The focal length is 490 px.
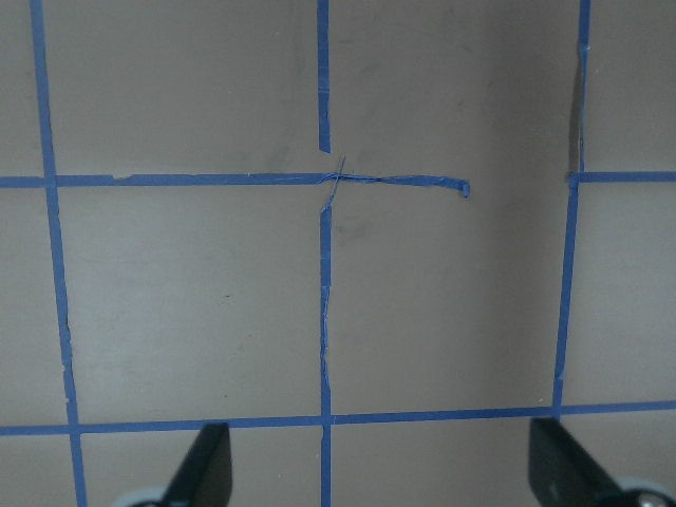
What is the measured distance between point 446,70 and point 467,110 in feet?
0.135

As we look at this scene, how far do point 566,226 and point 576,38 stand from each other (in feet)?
0.570

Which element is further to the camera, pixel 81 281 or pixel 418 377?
pixel 418 377

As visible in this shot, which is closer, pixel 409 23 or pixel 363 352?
pixel 409 23

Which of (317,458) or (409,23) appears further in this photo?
(317,458)

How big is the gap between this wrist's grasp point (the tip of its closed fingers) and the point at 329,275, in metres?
0.315

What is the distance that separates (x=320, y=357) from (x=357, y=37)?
30.1cm

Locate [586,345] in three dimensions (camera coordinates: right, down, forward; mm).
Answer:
(255, 93, 504)

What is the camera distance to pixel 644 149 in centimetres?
47.1

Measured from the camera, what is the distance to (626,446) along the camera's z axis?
528 mm

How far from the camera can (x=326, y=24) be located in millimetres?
432

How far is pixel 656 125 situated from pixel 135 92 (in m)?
0.485

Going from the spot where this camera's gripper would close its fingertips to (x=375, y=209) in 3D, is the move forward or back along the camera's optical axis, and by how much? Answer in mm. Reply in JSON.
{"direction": "forward", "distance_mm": 303}

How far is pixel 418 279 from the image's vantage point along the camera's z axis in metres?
0.479

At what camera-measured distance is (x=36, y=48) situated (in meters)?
0.418

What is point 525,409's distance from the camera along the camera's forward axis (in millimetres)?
512

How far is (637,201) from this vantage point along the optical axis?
48.0 centimetres

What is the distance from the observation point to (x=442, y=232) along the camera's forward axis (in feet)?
1.549

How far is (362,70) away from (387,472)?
0.402 m

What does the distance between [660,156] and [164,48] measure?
47.4 centimetres

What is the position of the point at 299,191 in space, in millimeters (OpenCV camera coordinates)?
(-37, -59, 456)

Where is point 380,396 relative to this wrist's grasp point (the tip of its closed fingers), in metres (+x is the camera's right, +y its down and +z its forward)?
(0.030, 0.086, 0.338)

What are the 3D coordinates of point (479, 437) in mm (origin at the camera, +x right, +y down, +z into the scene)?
(146, 192, 514)

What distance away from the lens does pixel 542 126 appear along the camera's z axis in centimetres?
46.1

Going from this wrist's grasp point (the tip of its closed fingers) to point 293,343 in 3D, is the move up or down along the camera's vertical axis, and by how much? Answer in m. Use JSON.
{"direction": "down", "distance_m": 0.029}
